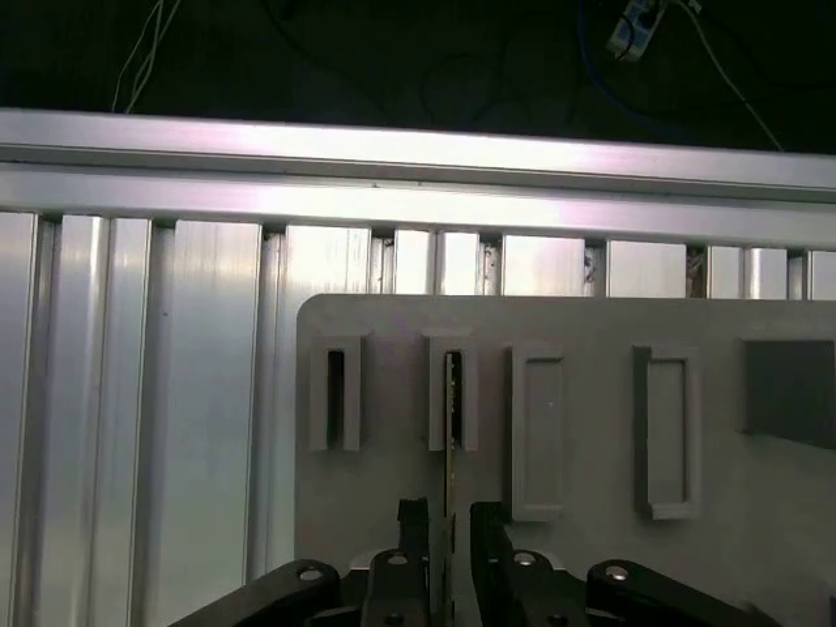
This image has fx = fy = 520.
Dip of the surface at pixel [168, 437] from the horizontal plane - 0°
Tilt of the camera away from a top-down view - 4°
